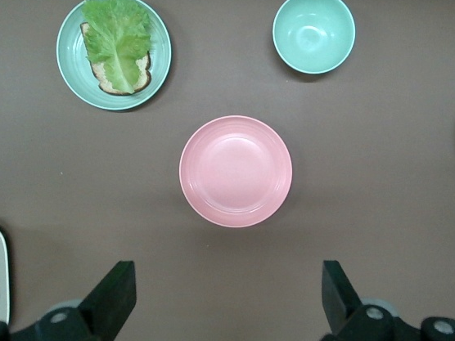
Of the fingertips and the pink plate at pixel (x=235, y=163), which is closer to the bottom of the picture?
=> the fingertips
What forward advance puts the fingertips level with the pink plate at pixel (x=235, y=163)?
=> 41.5 centimetres
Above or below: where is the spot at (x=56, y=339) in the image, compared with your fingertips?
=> below
